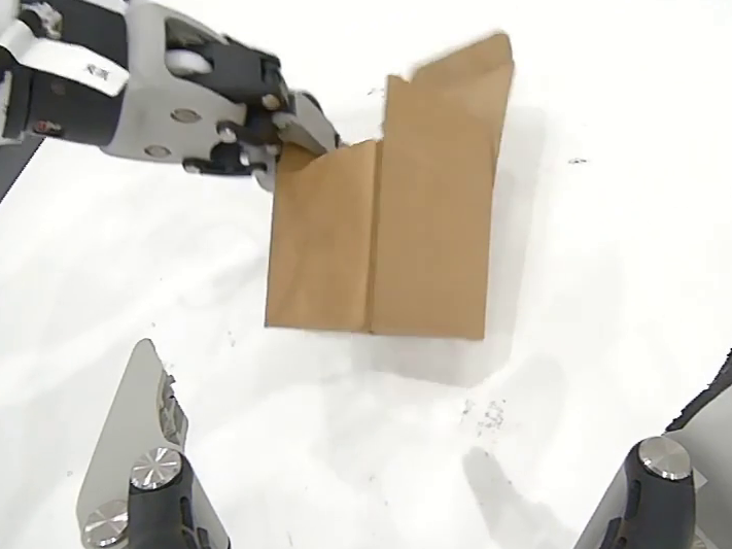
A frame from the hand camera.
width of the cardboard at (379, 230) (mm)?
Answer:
Probably around 114 mm.
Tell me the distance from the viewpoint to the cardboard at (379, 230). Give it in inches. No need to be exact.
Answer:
Depth: 9 in.
